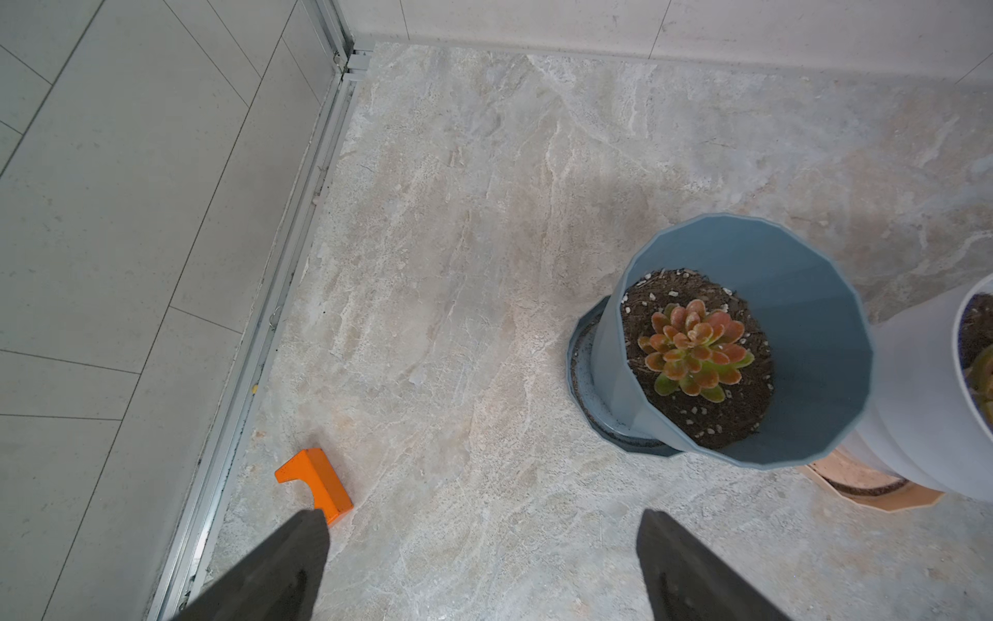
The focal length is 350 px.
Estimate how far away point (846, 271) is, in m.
0.329
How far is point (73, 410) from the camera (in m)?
0.252
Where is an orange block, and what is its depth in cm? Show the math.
Pixel: (318, 479)
Edges: (293, 457), (341, 517)
Apparent size = √((341 - 293)² + (517 - 457)²) = 77 px
True size ≈ 6.0 cm
Distance from the camera = focal length · true size / apparent size = 350 · 6.0 / 77 = 27.3 cm
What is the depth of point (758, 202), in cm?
35.2
